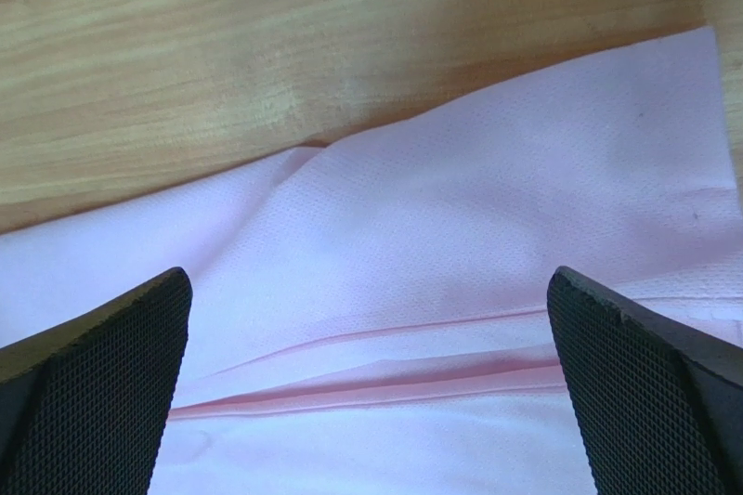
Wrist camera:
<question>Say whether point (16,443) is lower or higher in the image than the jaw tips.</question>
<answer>lower</answer>
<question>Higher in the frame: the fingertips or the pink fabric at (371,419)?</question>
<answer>the fingertips</answer>
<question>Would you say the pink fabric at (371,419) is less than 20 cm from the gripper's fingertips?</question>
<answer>yes</answer>
